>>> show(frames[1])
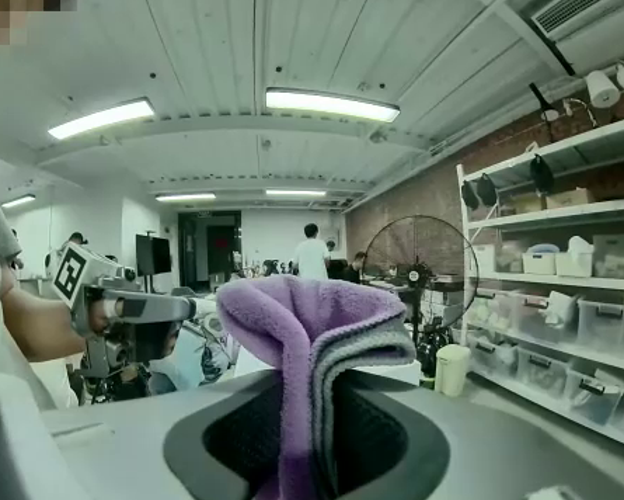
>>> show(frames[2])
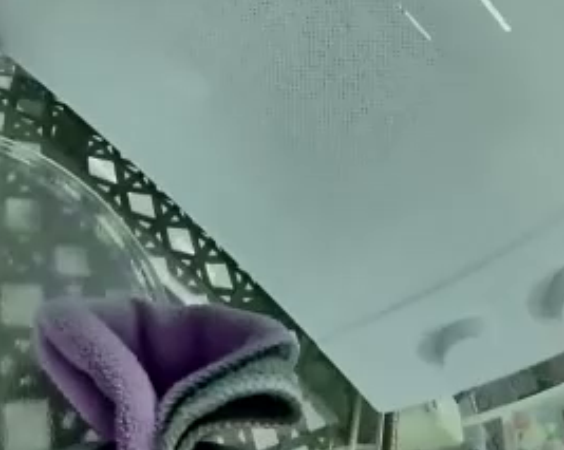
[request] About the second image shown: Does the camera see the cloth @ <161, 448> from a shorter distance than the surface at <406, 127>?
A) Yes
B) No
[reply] A) Yes
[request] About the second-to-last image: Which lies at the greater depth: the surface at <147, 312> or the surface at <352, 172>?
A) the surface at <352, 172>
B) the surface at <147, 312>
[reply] A) the surface at <352, 172>
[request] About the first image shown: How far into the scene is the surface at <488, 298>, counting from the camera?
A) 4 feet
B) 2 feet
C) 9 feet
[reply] A) 4 feet
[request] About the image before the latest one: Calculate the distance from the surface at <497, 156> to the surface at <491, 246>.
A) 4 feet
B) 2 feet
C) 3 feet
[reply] A) 4 feet
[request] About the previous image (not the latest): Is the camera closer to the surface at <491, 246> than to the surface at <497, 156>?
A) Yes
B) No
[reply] A) Yes
